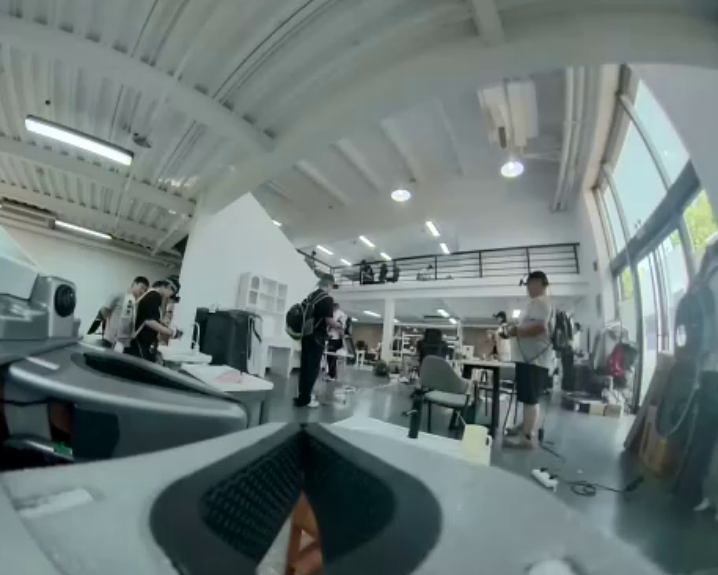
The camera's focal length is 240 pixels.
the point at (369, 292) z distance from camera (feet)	23.2
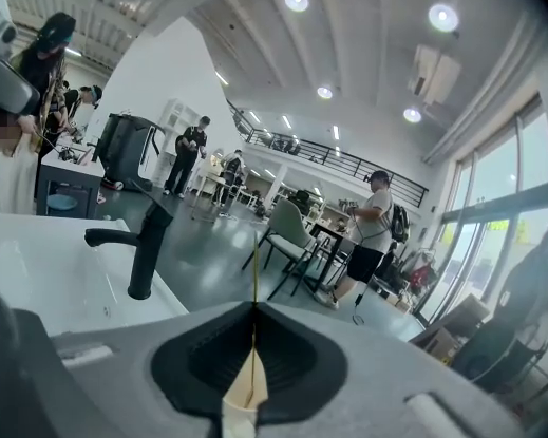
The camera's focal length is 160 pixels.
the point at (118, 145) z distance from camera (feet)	4.8
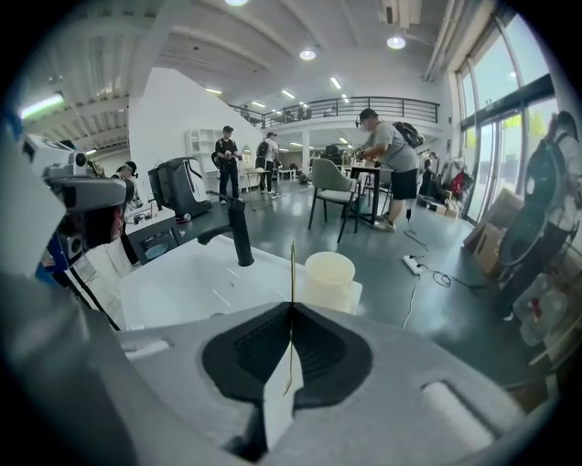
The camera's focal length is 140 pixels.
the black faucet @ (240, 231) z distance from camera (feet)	1.0
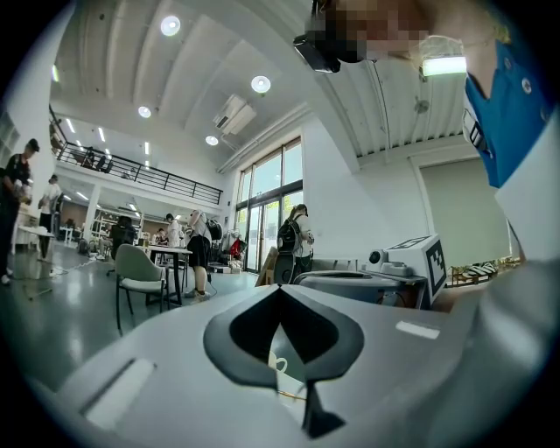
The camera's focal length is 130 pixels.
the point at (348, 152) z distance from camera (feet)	6.1
